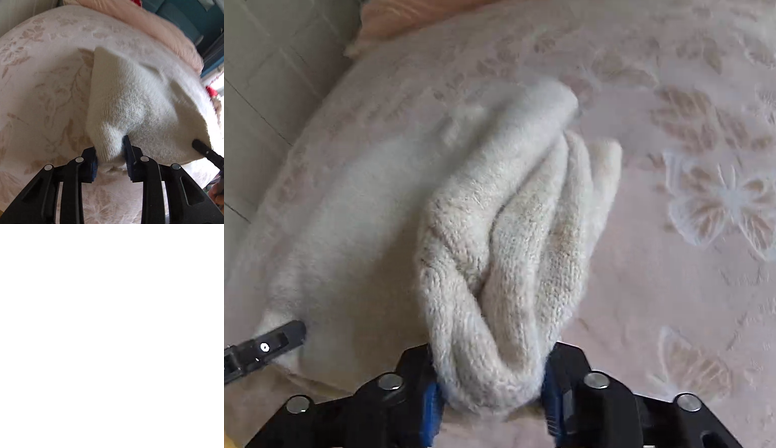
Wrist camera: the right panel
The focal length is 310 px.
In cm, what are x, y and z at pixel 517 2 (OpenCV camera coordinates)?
(4.9, -57.4, 65.9)

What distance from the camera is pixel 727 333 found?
0.524ft

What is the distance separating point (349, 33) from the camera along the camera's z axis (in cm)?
140.7

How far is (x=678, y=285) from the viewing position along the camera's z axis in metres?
0.193

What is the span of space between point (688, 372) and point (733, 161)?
19.4 centimetres

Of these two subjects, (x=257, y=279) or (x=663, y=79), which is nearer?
(x=663, y=79)

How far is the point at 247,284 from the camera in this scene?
43.7cm

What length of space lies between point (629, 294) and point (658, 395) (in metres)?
0.074

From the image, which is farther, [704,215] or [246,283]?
[246,283]

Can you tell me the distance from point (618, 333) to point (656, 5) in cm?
63.8

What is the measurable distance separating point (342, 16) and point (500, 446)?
2.002m

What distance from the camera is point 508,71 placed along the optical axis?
462 mm

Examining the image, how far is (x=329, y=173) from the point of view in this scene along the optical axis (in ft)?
1.628

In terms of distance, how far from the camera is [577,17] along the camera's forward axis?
0.511m

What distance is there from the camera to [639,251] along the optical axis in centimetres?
21.8

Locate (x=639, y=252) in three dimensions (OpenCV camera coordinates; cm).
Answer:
(10.4, 2.0, 21.8)

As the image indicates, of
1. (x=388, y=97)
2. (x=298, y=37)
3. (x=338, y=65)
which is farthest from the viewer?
(x=338, y=65)

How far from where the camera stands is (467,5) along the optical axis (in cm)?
71.0

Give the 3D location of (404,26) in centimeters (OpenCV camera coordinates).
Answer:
(-28.4, -60.2, 78.1)

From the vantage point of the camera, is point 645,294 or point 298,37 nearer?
point 645,294

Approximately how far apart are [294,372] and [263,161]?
1214 mm

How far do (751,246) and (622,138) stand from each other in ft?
0.537

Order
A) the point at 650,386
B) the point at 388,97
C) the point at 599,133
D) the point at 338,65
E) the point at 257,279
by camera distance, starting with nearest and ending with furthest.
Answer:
1. the point at 650,386
2. the point at 599,133
3. the point at 257,279
4. the point at 388,97
5. the point at 338,65
